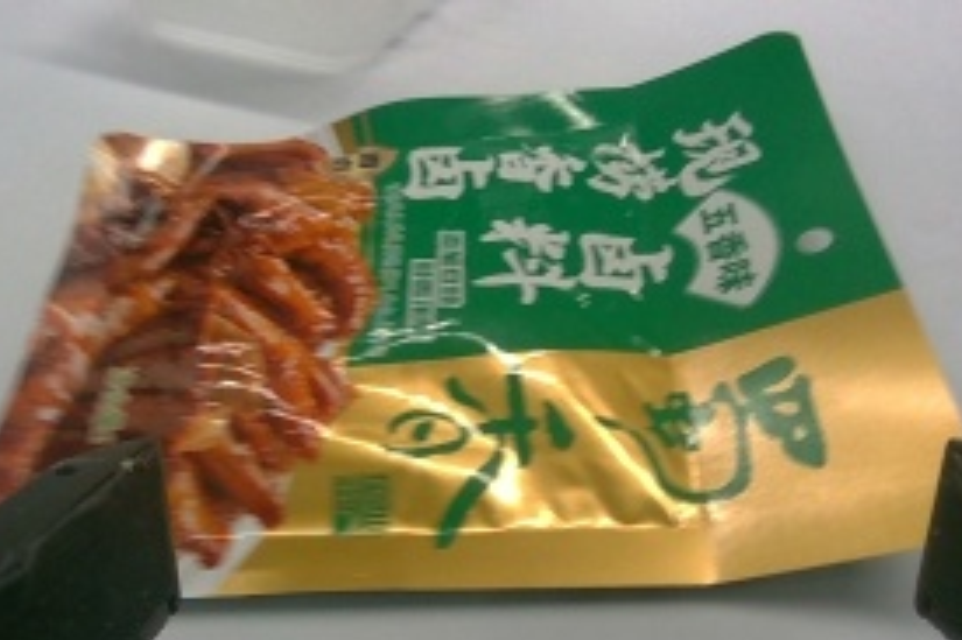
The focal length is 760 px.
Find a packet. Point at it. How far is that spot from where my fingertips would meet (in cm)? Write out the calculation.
Where the fingertips would meet: pixel (538, 463), depth ≈ 11.2 cm
Packet: pixel (501, 340), depth ≈ 19.1 cm
Forward = object depth - fingertip depth = 19.1 - 11.2 = 7.9 cm
Right of the fingertips ≈ -0.3 cm
Down from the fingertips ≈ -2.6 cm
Total distance = sqrt(forward^2 + right^2 + down^2) = sqrt(7.9^2 + (-0.3)^2 + (-2.6)^2) = 8.3 cm
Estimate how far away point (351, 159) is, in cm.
23.2
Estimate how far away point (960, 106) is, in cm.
25.2
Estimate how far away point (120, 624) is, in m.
0.076
